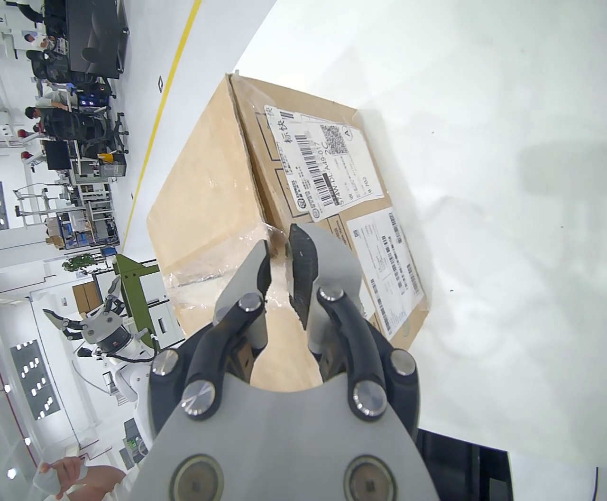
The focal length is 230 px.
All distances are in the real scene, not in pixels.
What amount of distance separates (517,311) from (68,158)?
5169mm

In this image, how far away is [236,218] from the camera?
16.1 centimetres

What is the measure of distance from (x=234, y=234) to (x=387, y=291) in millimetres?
133

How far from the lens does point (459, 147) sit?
0.610ft

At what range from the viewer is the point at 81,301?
1447 millimetres

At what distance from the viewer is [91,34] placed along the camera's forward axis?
229.5 cm

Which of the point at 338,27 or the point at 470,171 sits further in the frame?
the point at 338,27

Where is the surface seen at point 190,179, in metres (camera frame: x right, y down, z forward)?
(-0.092, -0.056, 0.202)

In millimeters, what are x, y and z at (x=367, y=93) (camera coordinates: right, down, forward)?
(78, -156, 230)

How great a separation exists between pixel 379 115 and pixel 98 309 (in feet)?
2.18

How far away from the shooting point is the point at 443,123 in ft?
0.62

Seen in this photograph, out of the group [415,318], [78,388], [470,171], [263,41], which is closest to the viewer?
[470,171]

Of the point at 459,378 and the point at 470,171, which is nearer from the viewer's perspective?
the point at 470,171

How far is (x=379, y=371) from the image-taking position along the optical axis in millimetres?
63

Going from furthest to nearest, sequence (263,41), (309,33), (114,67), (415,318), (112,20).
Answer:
(114,67) > (112,20) > (263,41) > (309,33) > (415,318)

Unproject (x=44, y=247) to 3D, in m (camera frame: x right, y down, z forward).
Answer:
(-5.186, 0.151, 4.402)

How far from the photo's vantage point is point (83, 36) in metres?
2.27

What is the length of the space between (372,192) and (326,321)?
0.16m

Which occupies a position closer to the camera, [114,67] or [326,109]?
[326,109]

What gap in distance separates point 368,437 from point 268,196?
118 millimetres

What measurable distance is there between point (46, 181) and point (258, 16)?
5.87 meters

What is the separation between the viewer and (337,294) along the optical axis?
86mm

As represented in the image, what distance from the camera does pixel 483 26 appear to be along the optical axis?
0.489 feet
